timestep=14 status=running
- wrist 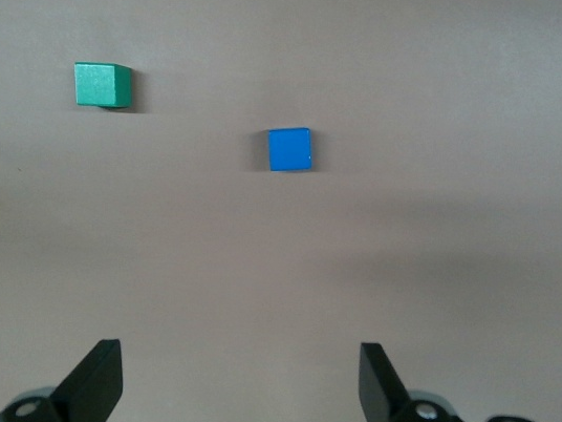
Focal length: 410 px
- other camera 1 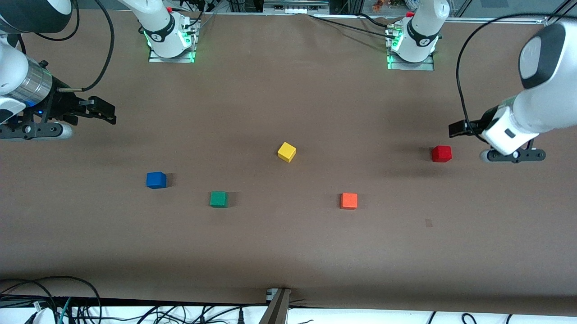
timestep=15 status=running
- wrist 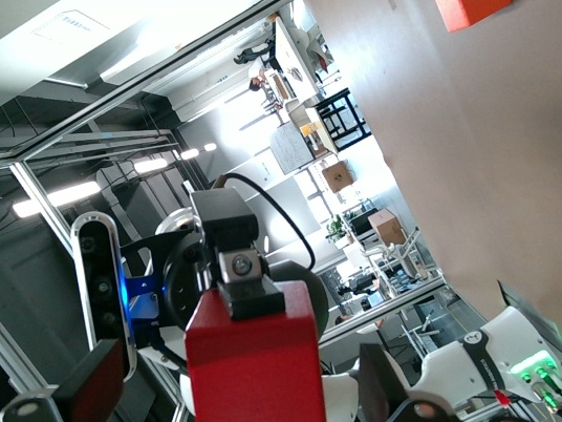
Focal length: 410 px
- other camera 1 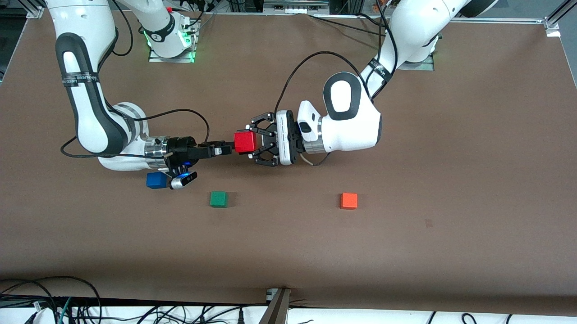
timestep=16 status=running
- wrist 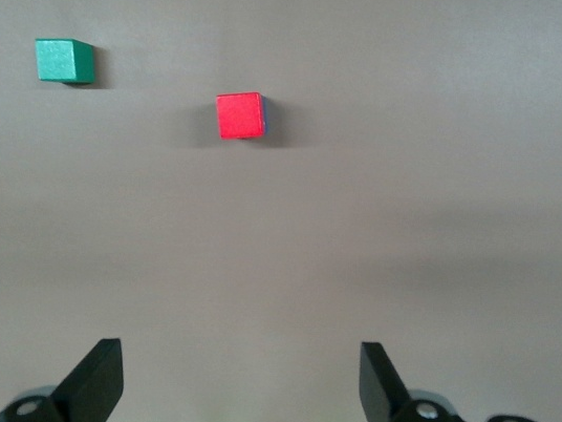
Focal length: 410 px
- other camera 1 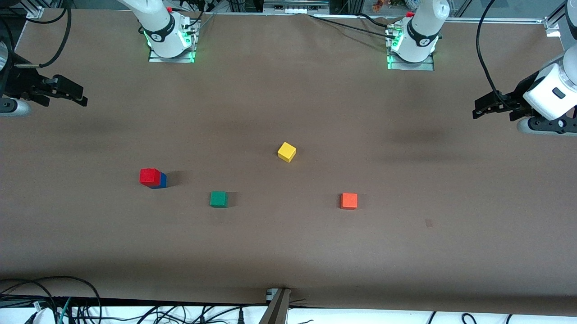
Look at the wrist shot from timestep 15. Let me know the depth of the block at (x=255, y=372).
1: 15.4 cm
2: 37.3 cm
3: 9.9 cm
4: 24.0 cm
1
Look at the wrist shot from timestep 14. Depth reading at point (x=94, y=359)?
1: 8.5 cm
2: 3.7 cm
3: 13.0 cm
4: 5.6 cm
3
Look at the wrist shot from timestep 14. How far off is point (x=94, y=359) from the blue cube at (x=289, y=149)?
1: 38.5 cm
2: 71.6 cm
1
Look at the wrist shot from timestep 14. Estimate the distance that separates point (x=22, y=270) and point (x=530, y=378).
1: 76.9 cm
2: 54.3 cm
1
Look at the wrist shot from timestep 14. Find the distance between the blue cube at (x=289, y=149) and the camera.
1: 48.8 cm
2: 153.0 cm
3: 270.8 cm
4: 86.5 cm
1
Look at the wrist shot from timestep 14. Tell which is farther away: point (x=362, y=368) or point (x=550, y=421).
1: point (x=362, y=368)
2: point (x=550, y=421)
2
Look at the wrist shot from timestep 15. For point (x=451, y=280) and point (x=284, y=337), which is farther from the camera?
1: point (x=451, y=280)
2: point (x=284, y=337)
1
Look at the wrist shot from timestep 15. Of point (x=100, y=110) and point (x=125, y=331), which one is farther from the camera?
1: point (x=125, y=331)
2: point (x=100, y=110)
2
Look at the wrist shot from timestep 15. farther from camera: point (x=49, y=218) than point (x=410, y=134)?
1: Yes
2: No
1
